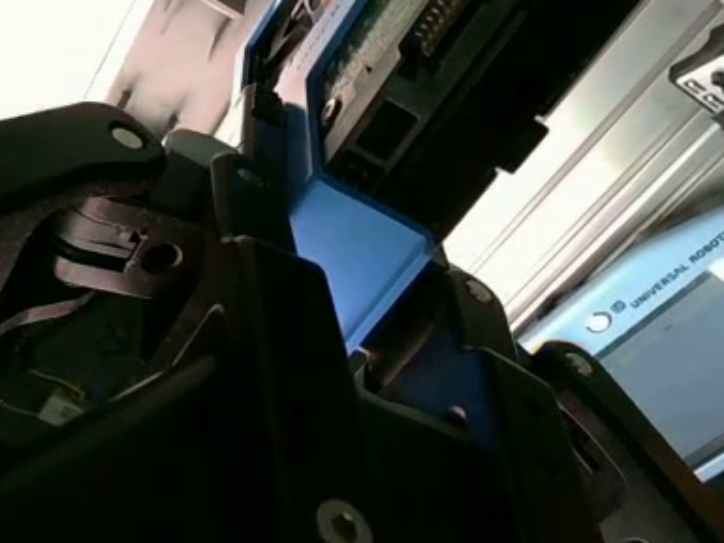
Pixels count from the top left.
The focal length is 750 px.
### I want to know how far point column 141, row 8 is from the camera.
42.6 cm

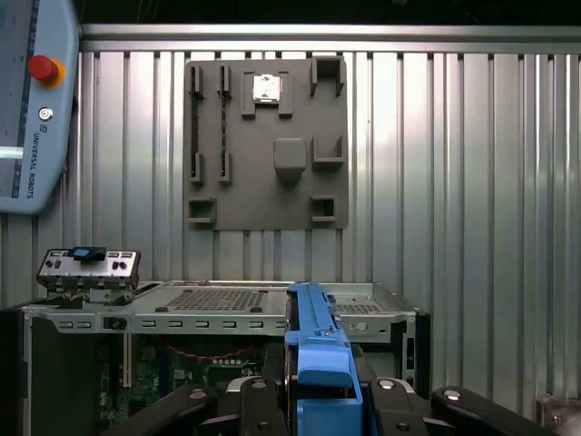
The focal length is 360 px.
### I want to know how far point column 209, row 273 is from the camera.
46.3 cm

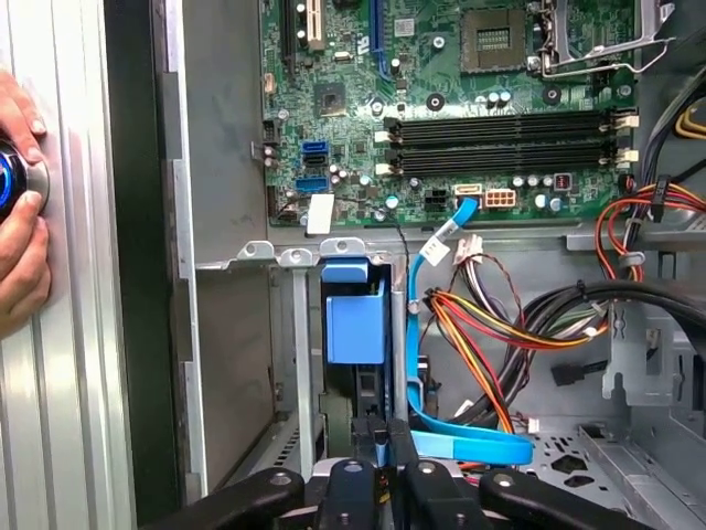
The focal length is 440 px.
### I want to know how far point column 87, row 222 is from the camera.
35.1 cm

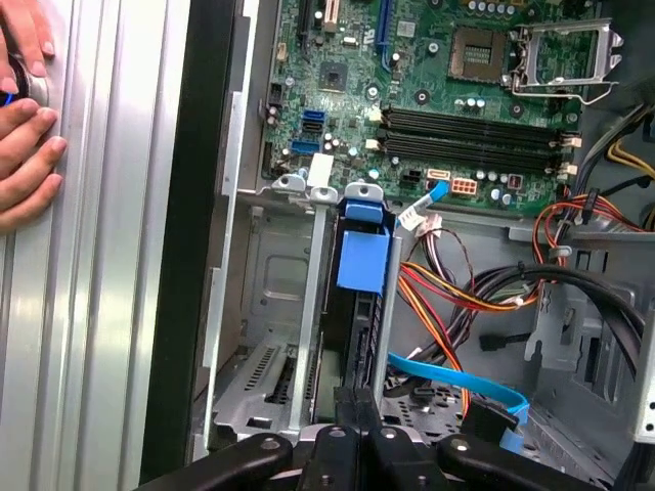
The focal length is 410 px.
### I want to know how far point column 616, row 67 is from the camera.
28.7 cm

